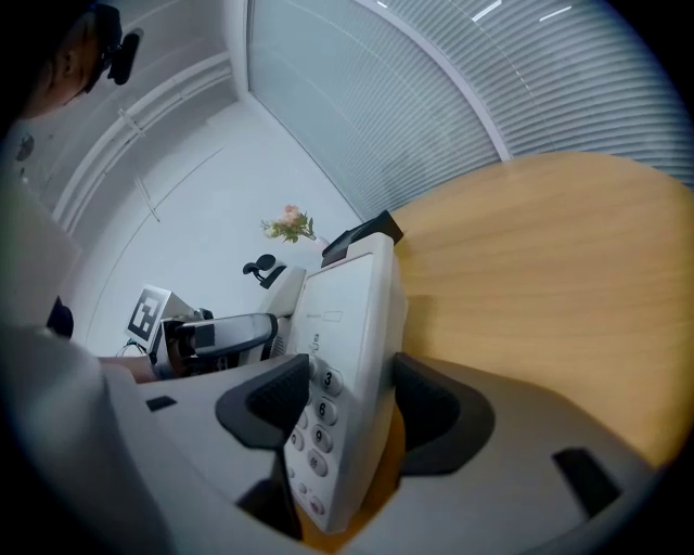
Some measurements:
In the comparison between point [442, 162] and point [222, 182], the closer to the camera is point [442, 162].
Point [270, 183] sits 127.9 cm from the camera.
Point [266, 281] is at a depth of 108.4 cm.
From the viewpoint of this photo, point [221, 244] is 120.6 cm away.
